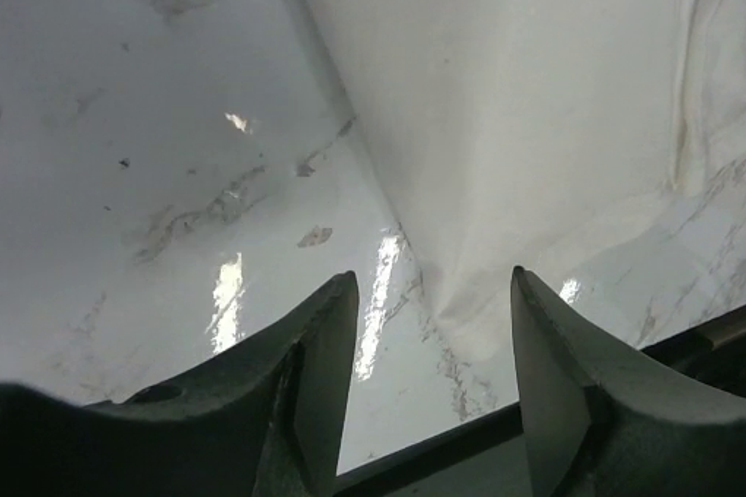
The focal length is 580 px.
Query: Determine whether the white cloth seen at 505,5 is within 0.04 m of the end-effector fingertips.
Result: no
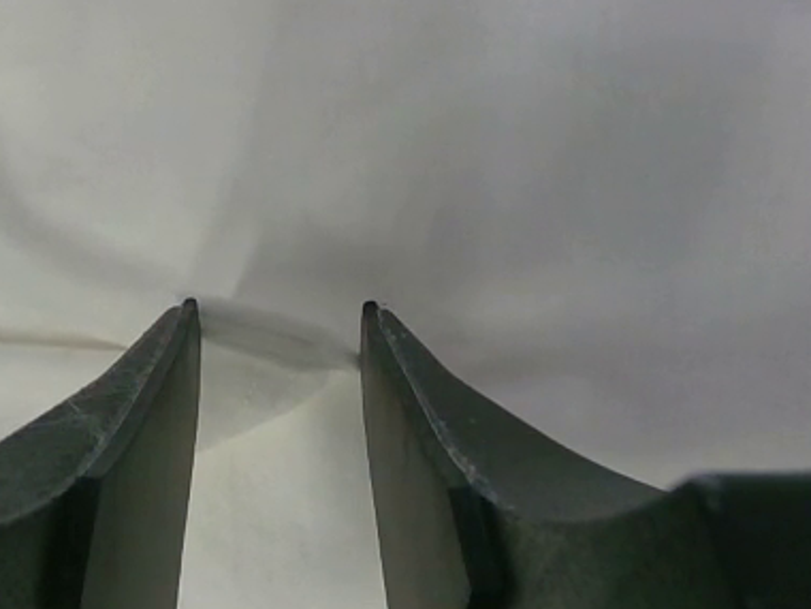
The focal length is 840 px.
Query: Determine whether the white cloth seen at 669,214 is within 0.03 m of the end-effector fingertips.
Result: no
